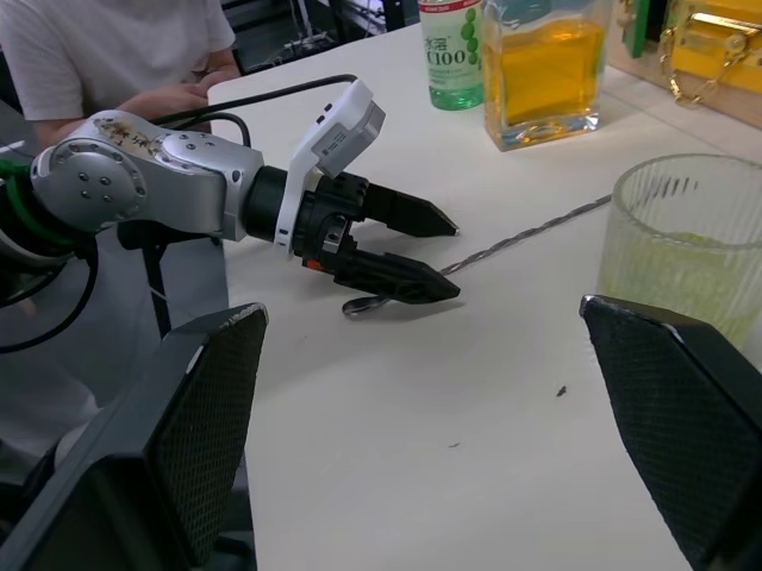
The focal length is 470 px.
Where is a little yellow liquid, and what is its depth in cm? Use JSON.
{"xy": [543, 70], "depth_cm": 37.1}
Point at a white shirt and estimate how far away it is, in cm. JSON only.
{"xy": [80, 56], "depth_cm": 86.9}
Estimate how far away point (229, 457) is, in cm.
7.7
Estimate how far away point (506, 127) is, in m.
0.400
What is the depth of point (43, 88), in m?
0.854
